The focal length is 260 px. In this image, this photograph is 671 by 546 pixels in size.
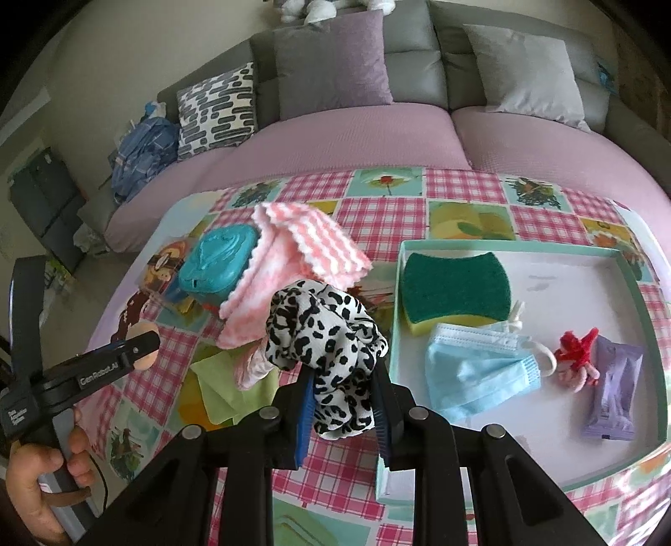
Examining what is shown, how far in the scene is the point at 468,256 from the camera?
23.2 cm

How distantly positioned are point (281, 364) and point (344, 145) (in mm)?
543

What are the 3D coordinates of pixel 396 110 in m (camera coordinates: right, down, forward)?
(0.171, -0.558, 0.616)

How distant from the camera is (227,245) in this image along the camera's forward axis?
22.3 centimetres

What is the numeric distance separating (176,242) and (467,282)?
0.378 meters

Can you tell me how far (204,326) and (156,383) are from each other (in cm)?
10.5

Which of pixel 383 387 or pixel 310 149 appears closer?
pixel 383 387

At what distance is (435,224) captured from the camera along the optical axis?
29.9 centimetres

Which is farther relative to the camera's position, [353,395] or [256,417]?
[353,395]

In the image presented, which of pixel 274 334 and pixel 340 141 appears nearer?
pixel 274 334

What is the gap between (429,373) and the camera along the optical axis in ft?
0.606

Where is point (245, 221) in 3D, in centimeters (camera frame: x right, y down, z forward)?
(-16.1, -12.7, 40.4)

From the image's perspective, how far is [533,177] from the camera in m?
0.340

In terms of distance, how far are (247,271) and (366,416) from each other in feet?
0.495

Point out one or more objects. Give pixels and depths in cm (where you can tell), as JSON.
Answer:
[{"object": "teal box", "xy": [218, 265], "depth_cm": 21.1}, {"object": "spotted scrunchie", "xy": [325, 336], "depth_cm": 10.9}, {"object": "tray", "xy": [576, 294]}]

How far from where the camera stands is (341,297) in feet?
0.408

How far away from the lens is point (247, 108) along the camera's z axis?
2.632ft

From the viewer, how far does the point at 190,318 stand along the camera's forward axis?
0.308 meters
